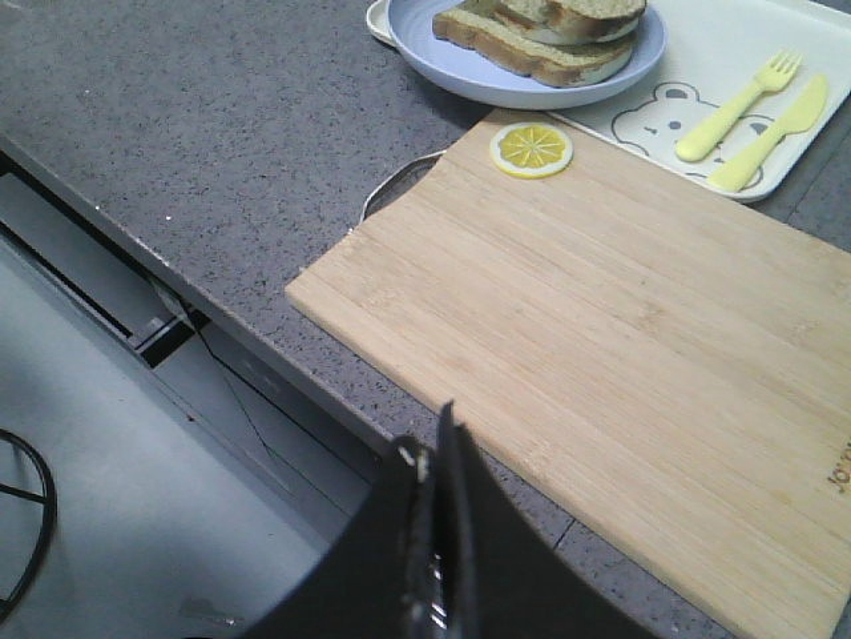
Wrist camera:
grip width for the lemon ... 5.8 centimetres
